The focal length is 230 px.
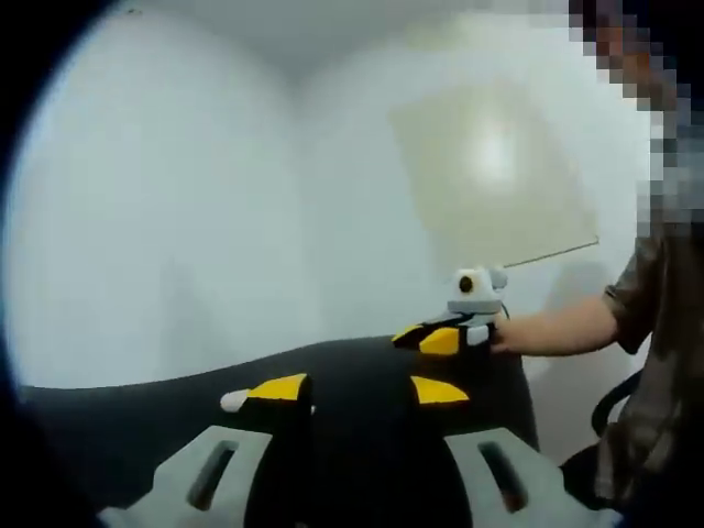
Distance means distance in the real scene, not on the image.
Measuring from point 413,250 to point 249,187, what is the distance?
650 mm

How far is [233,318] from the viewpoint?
2.077 feet

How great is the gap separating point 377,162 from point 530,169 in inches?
23.48

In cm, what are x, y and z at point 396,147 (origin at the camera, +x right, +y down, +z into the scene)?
(14.6, -48.7, 83.3)

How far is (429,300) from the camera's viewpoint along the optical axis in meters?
0.767

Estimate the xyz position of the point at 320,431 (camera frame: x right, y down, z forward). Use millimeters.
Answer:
(-40, 164, 193)

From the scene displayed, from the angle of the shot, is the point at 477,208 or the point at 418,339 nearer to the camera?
the point at 418,339

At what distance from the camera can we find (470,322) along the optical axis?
0.252 metres

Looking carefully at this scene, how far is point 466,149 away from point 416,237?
39.1 cm

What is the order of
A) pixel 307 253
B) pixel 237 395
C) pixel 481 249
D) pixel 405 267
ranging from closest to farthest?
1. pixel 237 395
2. pixel 481 249
3. pixel 405 267
4. pixel 307 253

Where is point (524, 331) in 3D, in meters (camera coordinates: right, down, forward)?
(0.257, 0.096, 0.289)

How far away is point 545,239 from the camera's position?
0.579m

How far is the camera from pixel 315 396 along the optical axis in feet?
0.985

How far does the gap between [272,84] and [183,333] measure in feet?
4.245

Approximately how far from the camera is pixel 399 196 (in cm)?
82.5

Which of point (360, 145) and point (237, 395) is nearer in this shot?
point (237, 395)

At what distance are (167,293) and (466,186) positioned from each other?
977mm

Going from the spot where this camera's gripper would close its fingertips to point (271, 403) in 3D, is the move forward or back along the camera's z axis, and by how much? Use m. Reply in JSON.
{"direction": "back", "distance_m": 0.048}

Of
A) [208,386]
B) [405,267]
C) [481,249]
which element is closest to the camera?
[208,386]

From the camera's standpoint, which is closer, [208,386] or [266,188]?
[208,386]

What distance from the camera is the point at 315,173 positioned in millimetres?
1006

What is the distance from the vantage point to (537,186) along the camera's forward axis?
0.584m

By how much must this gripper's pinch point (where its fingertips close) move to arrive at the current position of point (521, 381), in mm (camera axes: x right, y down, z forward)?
(184, 74, 68)

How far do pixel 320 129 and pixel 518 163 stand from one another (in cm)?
91.7

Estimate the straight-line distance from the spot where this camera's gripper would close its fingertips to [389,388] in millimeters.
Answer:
205

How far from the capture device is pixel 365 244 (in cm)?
88.4

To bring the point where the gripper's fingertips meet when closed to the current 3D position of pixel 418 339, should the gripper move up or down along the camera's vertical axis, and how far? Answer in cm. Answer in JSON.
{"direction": "down", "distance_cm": 3.4}
